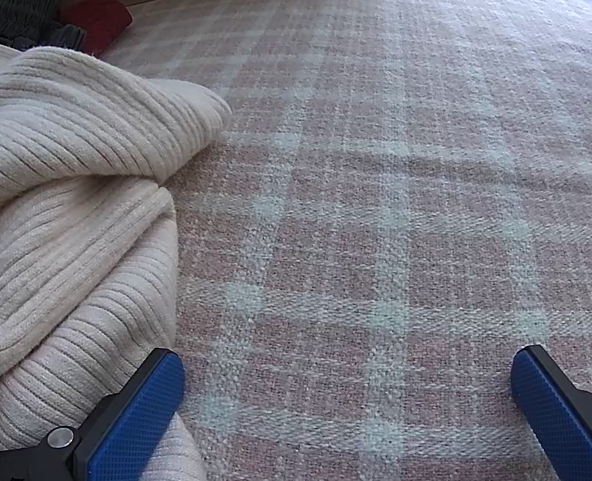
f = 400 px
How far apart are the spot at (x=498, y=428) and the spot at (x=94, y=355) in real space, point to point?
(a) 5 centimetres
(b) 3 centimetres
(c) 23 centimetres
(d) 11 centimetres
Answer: d
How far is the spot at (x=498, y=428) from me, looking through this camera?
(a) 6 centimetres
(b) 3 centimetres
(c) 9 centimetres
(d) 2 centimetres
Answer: c
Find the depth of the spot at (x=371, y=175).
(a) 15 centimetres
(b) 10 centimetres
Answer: a
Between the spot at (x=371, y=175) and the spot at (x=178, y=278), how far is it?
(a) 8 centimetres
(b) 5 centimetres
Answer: a
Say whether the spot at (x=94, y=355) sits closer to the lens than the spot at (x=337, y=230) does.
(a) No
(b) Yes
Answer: b
